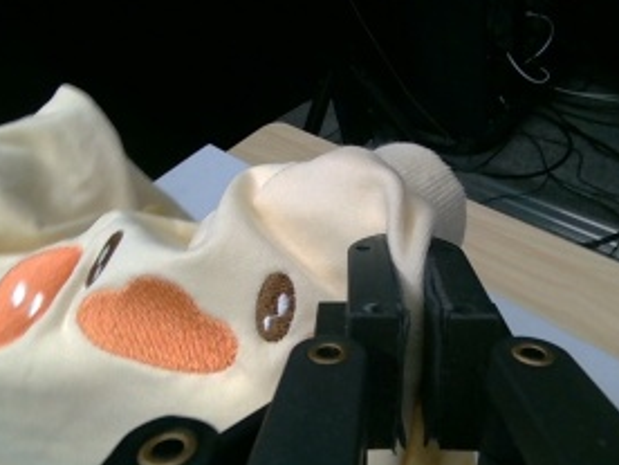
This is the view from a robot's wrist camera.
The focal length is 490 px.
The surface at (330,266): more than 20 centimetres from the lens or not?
No.
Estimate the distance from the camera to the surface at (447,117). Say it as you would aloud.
One hundred forty-eight centimetres.
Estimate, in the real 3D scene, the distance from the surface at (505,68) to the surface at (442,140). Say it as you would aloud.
Twenty-eight centimetres.
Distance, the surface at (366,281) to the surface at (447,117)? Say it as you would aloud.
One hundred fifty centimetres.
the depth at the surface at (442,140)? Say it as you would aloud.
One hundred fifty-five centimetres.
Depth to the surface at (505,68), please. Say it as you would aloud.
One hundred thirty-nine centimetres.
